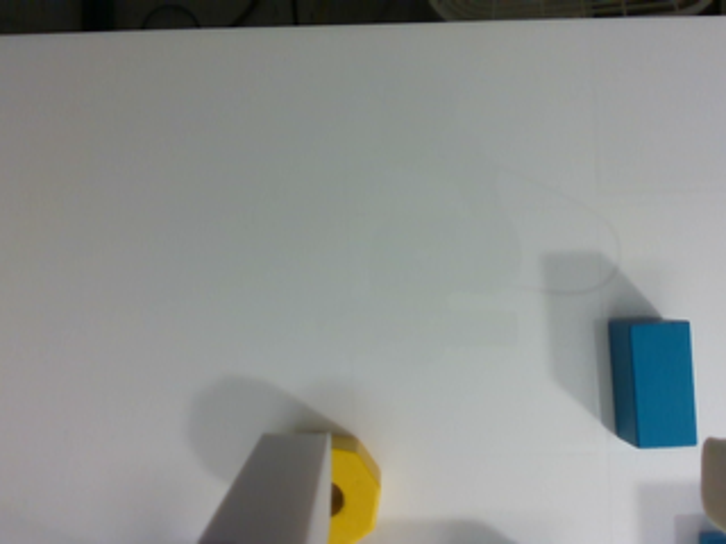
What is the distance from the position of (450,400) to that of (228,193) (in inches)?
6.32

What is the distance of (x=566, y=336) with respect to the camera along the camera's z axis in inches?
14.38

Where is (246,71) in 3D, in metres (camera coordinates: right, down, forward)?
(-0.063, -0.105, 0.369)

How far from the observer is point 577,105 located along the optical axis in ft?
1.200

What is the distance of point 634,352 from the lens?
337 mm

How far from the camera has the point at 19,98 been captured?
37.2 cm

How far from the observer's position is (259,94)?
0.369 metres

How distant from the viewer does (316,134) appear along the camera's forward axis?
0.368 metres

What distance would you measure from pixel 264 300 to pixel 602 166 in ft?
0.626

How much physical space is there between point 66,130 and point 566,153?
0.263m

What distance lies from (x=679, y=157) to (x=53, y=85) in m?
0.331

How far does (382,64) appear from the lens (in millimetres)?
368

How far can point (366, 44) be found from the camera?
0.368 m

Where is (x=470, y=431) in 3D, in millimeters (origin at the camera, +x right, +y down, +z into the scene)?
(56, 85, 366)

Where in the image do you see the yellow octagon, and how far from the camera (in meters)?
(352, 495), 0.032 meters
